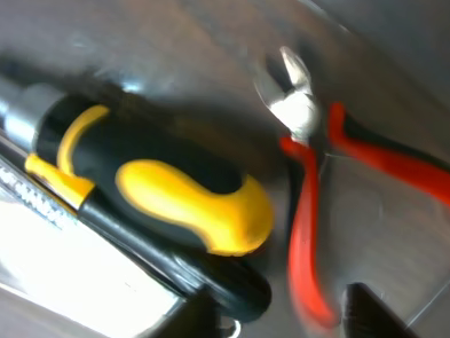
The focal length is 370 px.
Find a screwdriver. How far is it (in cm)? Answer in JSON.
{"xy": [165, 197], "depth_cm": 11.9}
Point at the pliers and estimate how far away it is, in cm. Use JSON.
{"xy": [400, 160], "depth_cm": 14.2}
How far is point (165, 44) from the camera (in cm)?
12.8
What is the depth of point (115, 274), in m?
0.157
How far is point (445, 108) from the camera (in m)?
0.139
